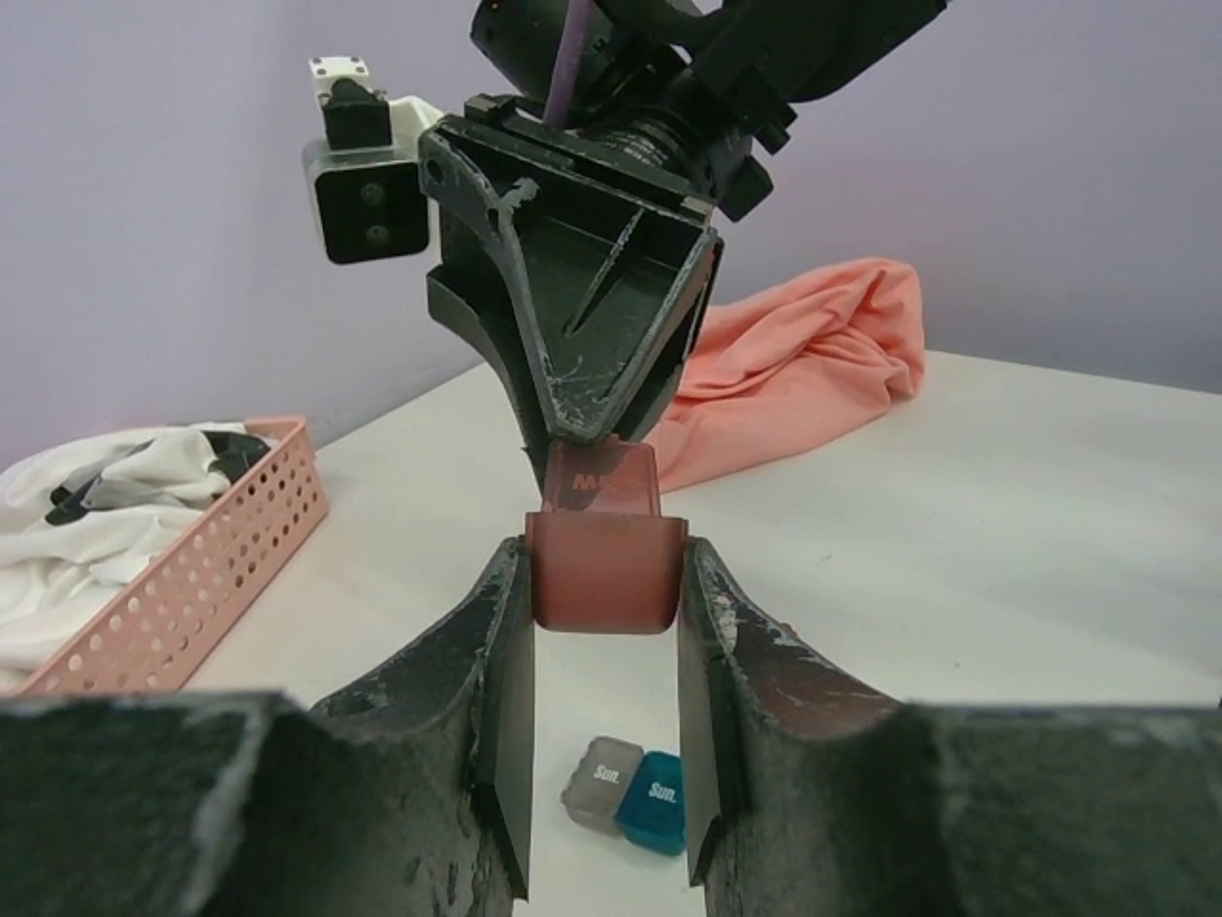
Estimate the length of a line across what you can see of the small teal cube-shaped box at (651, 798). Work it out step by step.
True size ≈ 4.1 cm
Edge pixels: (651, 753), (651, 849)
Size in pixels = 849 - 753 = 96 px
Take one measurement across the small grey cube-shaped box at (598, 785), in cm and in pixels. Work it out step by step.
True size ≈ 4.1 cm
Edge pixels: (587, 825), (613, 737)
Size in pixels = √((613 - 587)² + (825 - 737)²) = 92 px
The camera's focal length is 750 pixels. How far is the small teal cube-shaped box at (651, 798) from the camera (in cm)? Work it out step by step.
Distance from the camera = focal length · true size / size in pixels = 750 · 4.1 / 96 = 32.0 cm
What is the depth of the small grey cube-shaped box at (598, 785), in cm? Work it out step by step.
Distance from the camera = focal length · true size / size in pixels = 750 · 4.1 / 92 = 33.4 cm
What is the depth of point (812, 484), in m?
0.546
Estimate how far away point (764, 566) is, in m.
0.478
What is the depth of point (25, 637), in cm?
42.2
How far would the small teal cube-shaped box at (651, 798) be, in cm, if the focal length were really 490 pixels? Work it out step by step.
Distance from the camera = focal length · true size / size in pixels = 490 · 4.1 / 96 = 20.9 cm
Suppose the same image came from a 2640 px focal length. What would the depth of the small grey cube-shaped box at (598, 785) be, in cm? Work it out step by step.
Distance from the camera = focal length · true size / size in pixels = 2640 · 4.1 / 92 = 117.7 cm
